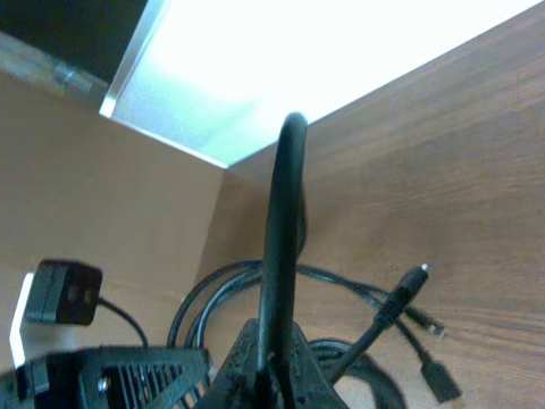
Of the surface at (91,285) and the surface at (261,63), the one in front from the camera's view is the surface at (91,285).
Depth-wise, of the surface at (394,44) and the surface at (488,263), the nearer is the surface at (488,263).
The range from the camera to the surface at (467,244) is 0.422m.
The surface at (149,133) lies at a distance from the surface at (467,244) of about 0.901m.
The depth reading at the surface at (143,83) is 0.831m.
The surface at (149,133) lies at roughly 1.065m from the camera.
